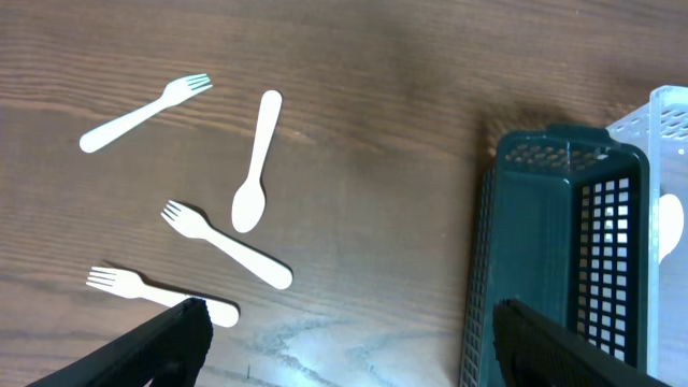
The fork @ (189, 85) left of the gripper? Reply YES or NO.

YES.

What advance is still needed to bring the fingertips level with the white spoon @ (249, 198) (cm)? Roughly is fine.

Around 27 cm.

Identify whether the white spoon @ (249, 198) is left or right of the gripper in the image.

Left.

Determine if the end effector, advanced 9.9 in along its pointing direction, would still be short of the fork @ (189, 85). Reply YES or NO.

YES.

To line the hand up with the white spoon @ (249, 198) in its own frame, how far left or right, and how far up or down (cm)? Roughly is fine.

10 cm left and 10 cm down.

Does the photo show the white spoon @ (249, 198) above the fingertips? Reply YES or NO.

YES.

